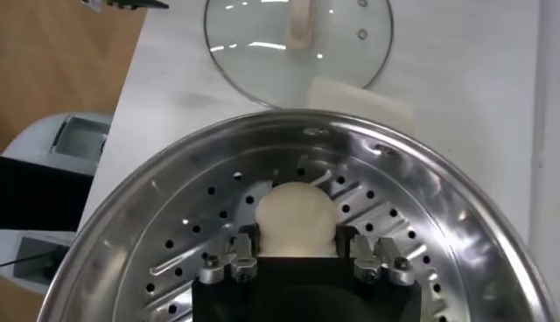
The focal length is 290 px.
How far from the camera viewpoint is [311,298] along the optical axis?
13.0 centimetres

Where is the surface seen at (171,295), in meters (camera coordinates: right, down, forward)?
(-0.088, 0.105, 0.224)

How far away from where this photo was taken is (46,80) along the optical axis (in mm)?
1241

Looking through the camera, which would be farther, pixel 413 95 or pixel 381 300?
pixel 413 95

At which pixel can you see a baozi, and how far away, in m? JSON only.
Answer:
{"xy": [297, 220], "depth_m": 0.217}

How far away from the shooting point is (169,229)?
0.226m

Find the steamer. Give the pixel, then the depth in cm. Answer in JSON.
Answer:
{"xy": [437, 210], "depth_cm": 20.5}

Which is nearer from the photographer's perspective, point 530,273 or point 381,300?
point 381,300

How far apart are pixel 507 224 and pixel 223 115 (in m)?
0.342

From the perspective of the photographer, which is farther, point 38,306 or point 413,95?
point 38,306

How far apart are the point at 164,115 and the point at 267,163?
0.245 m

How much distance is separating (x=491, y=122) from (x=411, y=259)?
0.982ft

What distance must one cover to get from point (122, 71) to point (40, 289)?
0.874 metres

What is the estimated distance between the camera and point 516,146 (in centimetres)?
40.7

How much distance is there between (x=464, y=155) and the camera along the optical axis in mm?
402

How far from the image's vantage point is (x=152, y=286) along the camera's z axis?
226 millimetres

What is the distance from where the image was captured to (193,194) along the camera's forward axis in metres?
0.229

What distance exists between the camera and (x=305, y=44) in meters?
0.417

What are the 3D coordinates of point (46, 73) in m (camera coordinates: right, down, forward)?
(-1.039, -0.388, 1.248)
